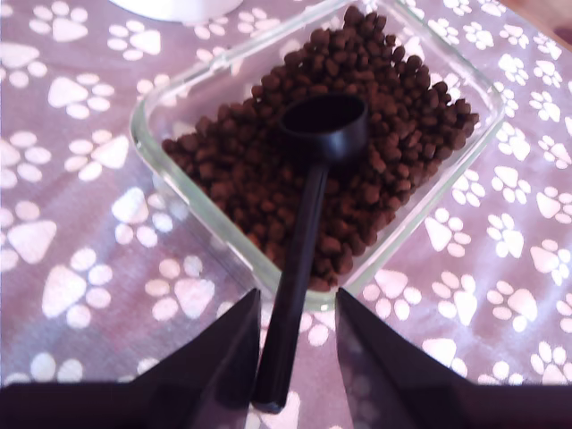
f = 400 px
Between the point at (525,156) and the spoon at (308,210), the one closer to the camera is the spoon at (308,210).
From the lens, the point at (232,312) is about 0.111 m away.
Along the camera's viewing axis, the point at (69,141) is 0.211 m out.
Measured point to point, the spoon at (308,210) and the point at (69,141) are 0.137 m apart.
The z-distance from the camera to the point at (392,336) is 0.098 m.
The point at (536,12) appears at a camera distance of 0.423 m.
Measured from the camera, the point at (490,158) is 0.303 m away.
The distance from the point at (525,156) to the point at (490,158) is 0.035 m.
